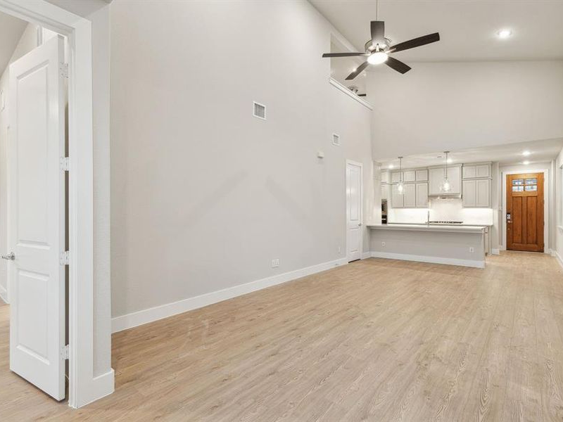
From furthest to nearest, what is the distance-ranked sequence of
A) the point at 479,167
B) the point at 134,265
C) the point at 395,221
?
the point at 395,221 > the point at 479,167 > the point at 134,265

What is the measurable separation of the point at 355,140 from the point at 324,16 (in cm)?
275

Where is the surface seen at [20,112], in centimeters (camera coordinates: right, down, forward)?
(-199, -75, 232)

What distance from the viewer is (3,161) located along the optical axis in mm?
4355

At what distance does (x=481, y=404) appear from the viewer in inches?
75.2

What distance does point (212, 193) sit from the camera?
4.03m

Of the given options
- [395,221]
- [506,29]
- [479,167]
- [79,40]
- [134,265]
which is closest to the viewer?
[79,40]

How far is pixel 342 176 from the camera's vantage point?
687 cm

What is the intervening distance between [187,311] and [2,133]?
12.5 ft

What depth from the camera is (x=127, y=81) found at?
3.20 m

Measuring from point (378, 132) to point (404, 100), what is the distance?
0.99m

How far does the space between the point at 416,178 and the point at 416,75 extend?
3.48 meters

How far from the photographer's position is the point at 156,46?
11.3 ft

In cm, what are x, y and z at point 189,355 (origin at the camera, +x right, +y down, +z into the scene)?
(-78, 124, 260)

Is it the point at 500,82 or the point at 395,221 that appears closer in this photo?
the point at 500,82

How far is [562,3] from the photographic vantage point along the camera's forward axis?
4.37 meters

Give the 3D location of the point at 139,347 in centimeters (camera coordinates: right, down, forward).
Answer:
(-128, 123, 275)

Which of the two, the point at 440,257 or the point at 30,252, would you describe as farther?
the point at 440,257

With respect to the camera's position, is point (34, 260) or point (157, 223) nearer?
point (34, 260)

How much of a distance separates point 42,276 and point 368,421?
7.55 feet

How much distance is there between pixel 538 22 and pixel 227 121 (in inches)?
211

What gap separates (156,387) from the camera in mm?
2127

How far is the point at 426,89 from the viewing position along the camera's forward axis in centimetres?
732
